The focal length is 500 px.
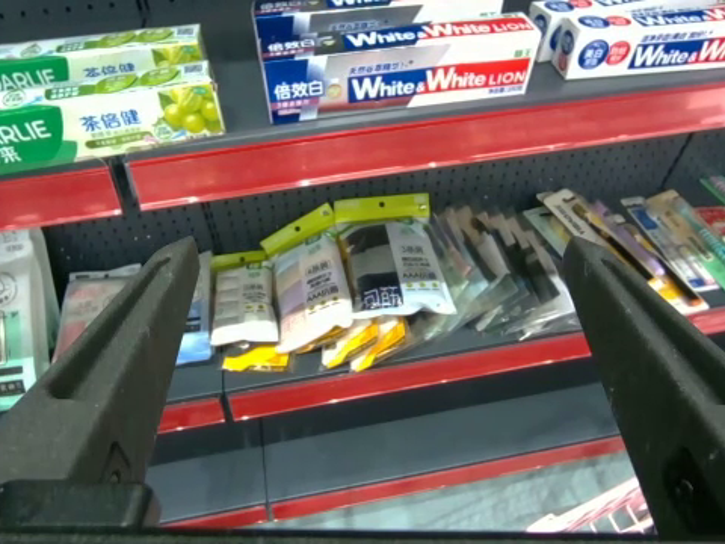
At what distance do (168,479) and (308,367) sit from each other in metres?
0.480

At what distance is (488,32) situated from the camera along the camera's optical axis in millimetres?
394

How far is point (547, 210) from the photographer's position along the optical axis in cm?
89.7

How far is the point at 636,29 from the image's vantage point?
42.7cm

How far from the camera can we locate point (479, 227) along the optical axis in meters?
0.833

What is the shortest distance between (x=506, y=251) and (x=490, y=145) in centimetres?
40.0

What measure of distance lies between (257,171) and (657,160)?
2.620ft

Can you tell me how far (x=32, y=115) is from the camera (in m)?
0.348

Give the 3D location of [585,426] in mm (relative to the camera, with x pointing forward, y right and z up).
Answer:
(1036, 450, -316)

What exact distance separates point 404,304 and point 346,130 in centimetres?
31.5

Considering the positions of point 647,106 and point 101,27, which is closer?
point 647,106

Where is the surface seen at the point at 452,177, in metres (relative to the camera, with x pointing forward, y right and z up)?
(0.845, 0.148, 0.158)

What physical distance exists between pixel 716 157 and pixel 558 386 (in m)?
0.527

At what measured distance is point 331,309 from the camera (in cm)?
68.9

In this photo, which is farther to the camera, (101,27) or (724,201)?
(724,201)

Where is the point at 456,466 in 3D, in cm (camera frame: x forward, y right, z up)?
(98.9, 18.3, -38.2)

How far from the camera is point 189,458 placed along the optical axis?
0.986 m

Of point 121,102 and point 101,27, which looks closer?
point 121,102

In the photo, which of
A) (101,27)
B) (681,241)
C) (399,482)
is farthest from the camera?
(399,482)

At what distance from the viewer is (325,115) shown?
41.0 cm

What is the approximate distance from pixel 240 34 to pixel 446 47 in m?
0.256

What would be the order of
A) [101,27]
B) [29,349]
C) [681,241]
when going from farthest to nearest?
[681,241] → [29,349] → [101,27]

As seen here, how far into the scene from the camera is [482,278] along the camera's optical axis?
2.471 feet
